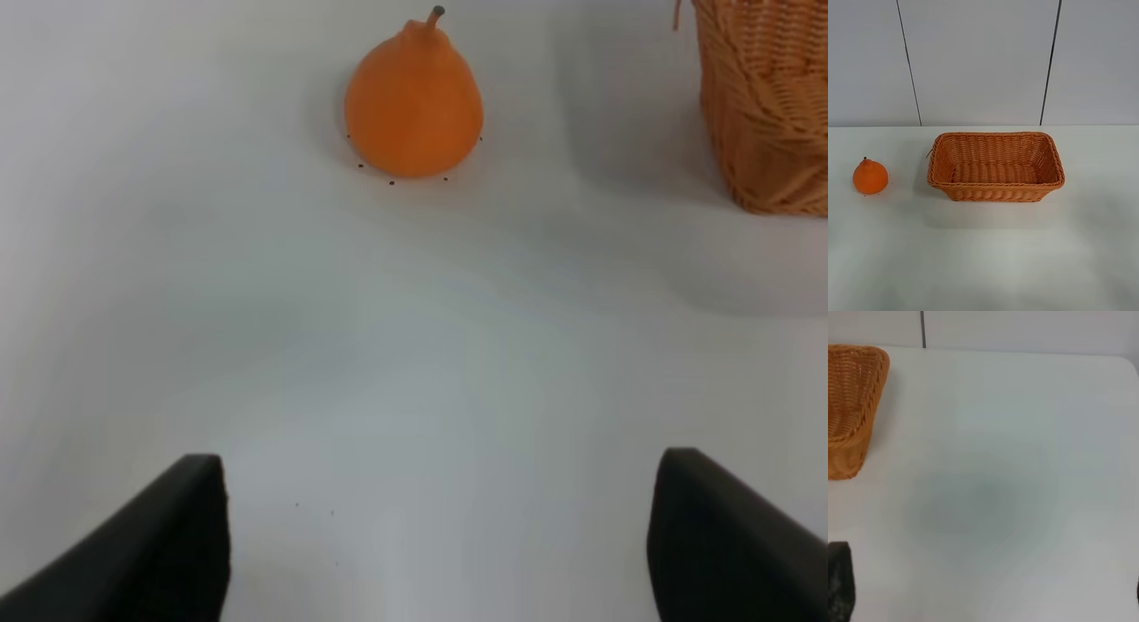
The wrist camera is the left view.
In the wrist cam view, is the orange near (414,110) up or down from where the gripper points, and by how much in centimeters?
Up: 0.9 centimeters
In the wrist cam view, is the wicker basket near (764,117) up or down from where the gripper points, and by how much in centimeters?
Up: 1.6 centimeters
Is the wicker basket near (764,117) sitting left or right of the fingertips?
Right
